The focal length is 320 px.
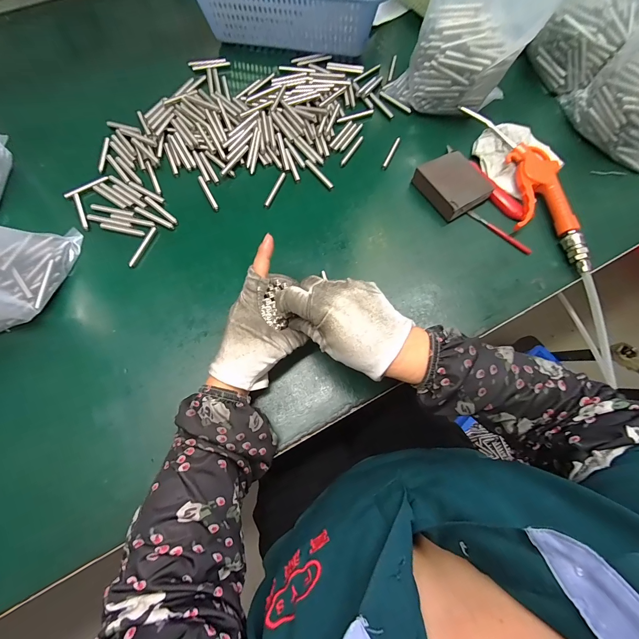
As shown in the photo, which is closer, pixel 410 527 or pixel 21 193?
pixel 410 527

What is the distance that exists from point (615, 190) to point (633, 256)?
106.1 centimetres

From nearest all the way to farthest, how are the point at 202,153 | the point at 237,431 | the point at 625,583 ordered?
the point at 625,583, the point at 237,431, the point at 202,153

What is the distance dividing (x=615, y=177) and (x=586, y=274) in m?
0.20

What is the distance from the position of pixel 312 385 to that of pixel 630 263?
1.52 metres

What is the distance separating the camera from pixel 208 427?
27.1cm

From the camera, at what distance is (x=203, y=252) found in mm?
404

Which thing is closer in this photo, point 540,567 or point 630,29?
point 540,567

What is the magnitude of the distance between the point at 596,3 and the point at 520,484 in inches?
24.62

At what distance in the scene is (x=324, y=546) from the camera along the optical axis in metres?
0.24

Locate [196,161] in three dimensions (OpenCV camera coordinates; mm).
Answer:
(-173, -222, 444)

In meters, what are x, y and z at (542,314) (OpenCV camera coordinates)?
(0.860, -0.021, 1.221)

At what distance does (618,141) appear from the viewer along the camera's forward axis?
1.446ft

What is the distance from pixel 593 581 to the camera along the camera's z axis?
14.1 centimetres

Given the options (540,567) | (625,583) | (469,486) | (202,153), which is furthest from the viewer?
(202,153)

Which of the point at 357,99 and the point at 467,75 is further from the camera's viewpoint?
the point at 357,99

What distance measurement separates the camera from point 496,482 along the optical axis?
0.24m

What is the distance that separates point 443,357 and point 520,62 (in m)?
0.61

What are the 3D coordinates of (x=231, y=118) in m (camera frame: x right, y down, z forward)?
(-0.129, -0.294, 0.464)

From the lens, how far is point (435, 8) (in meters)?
0.40

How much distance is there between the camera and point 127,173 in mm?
436

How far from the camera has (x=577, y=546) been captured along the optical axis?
146 mm

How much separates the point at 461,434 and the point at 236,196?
48.7 cm
